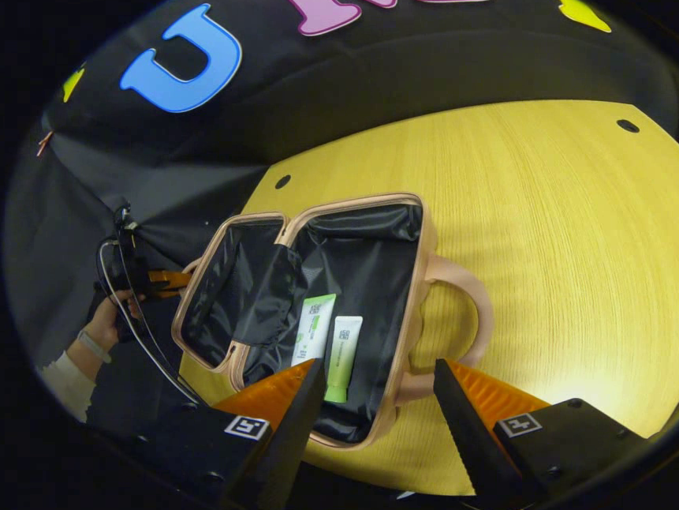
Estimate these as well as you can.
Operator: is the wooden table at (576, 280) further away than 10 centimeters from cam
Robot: yes
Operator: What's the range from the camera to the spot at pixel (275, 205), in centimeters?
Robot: 61.0
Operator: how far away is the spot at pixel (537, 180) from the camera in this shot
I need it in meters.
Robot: 0.260
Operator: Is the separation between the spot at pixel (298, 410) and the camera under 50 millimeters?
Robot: no
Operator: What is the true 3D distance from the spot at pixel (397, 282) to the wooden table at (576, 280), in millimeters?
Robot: 219
